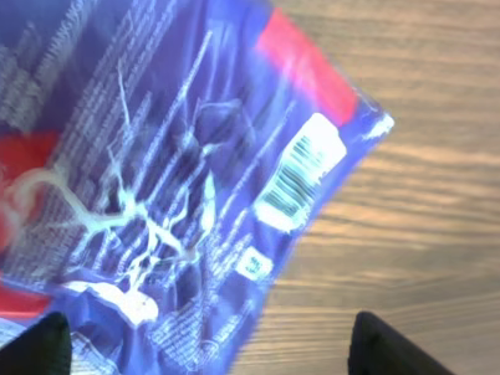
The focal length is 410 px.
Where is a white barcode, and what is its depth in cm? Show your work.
Position in the image: (315, 152)
Opposite edges: (271, 225), (332, 123)
Size in the image = sqrt((332 - 271)^2 + (225 - 123)^2) = 119 px
True size ≈ 5.2 cm
Depth = focal length * true size / size in the image = 410 * 5.2 / 119 = 17.9 cm
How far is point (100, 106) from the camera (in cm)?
14.8
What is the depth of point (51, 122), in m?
0.145
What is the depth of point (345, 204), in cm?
19.4
